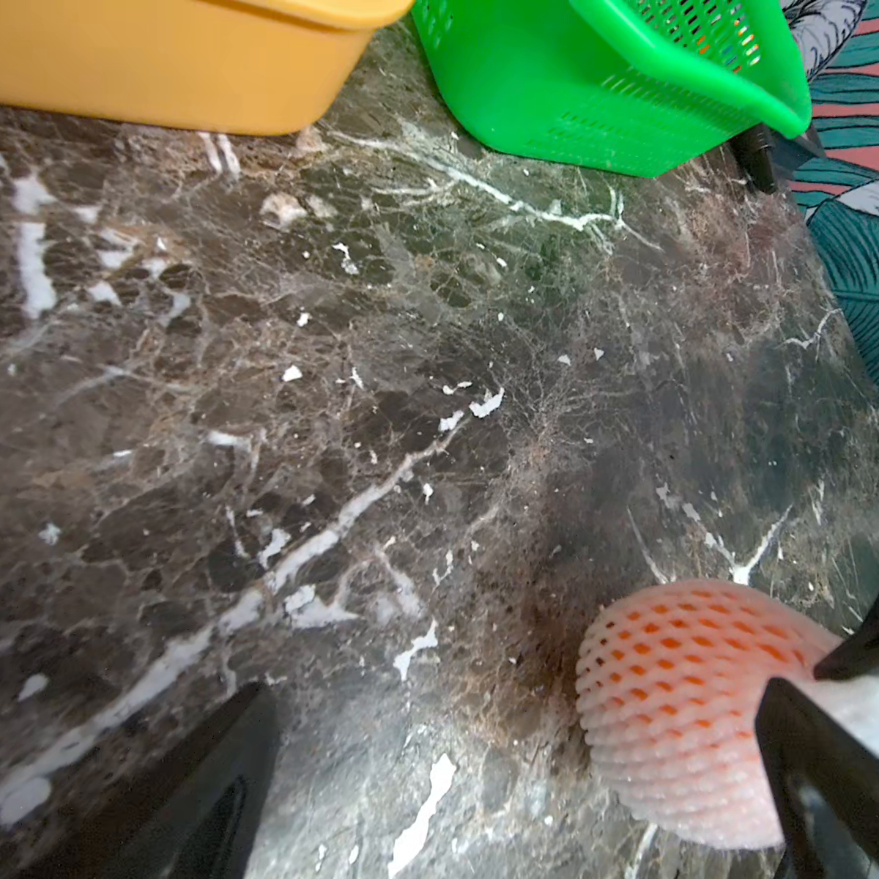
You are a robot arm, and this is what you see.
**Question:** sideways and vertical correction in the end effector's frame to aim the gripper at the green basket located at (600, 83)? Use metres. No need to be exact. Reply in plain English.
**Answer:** The in-plane displacement from the gripper axis to the green basket located at (600, 83) amounts to 0.04 meters right and 0.12 meters up.

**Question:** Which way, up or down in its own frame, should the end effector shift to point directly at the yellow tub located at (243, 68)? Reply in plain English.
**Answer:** In the end effector's frame, pointing straight at the yellow tub located at (243, 68) requires the gripper to move up.

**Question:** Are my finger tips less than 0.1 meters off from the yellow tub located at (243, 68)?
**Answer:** No.

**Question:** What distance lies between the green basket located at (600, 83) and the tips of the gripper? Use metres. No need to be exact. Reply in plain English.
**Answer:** About 0.22 meters from the green basket located at (600, 83).

